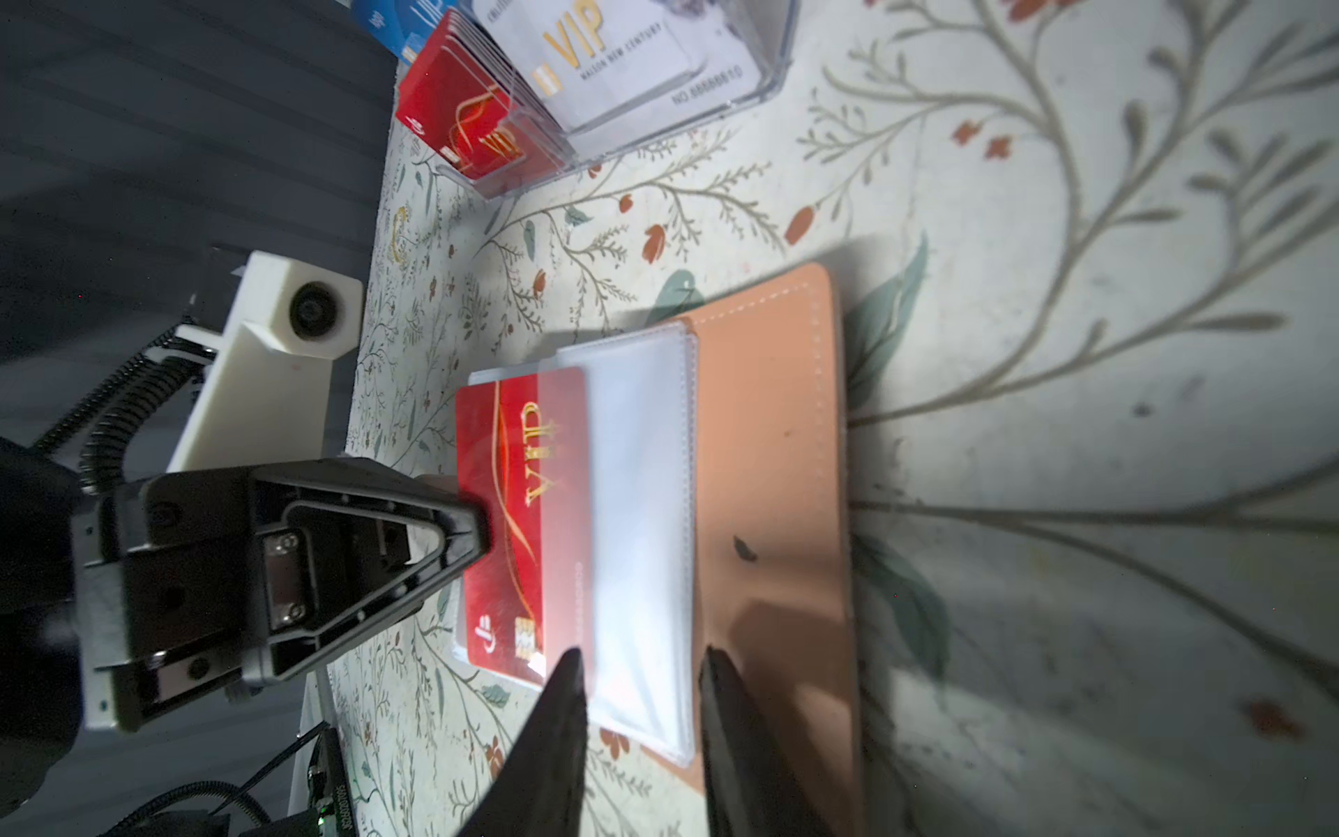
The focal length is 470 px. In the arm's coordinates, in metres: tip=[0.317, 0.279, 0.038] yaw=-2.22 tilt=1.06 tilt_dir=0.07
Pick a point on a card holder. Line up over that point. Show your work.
Card holder: at (775, 434)
Going straight down, the gripper lands at: (694, 662)
Gap right in the image ≈ 0.026 m
Gap up in the image ≈ 0.045 m
Image right, in the arm's axes = (cos(yaw), sin(yaw)) = (cos(-2.22), sin(-2.22)) = (-0.605, -0.797)
Image up, in the arm's axes = (-sin(yaw), cos(yaw)) = (0.797, -0.605)
Move = gap right × image right + gap up × image up = 0.026 × (-0.605, -0.797) + 0.045 × (0.797, -0.605) = (0.020, -0.048) m
Target = tip + move = (0.317, 0.279) + (0.020, -0.048) = (0.337, 0.231) m
Distance to move = √(0.020² + (-0.048)²) = 0.052 m
Lined up before the move (within 0.02 m)? 0.052 ≥ 0.02, so no
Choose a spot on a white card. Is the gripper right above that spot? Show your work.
White card: at (622, 50)
Going straight down, the gripper lands at: (694, 662)
Gap right in the image ≈ -0.002 m
Gap up in the image ≈ 0.148 m
Image right, in the arm's axes = (cos(yaw), sin(yaw)) = (cos(-2.22), sin(-2.22)) = (-0.605, -0.797)
Image up, in the arm's axes = (-sin(yaw), cos(yaw)) = (0.797, -0.605)
Move = gap right × image right + gap up × image up = -0.002 × (-0.605, -0.797) + 0.148 × (0.797, -0.605) = (0.119, -0.088) m
Target = tip + move = (0.317, 0.279) + (0.119, -0.088) = (0.436, 0.191) m
Distance to move = √(0.119² + (-0.088)²) = 0.148 m
Lined up (within 0.02 m)? 0.148 ≥ 0.02, so no
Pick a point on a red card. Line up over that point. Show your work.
Red card: at (521, 465)
Going straight down, the gripper lands at: (694, 662)
Gap right in the image ≈ -0.056 m
Gap up in the image ≈ 0.045 m
Image right, in the arm's axes = (cos(yaw), sin(yaw)) = (cos(-2.22), sin(-2.22)) = (-0.605, -0.797)
Image up, in the arm's axes = (-sin(yaw), cos(yaw)) = (0.797, -0.605)
Move = gap right × image right + gap up × image up = -0.056 × (-0.605, -0.797) + 0.045 × (0.797, -0.605) = (0.070, 0.017) m
Target = tip + move = (0.317, 0.279) + (0.070, 0.017) = (0.387, 0.296) m
Distance to move = √(0.070² + 0.017²) = 0.072 m
Lined up before the move (within 0.02 m)? 0.072 ≥ 0.02, so no
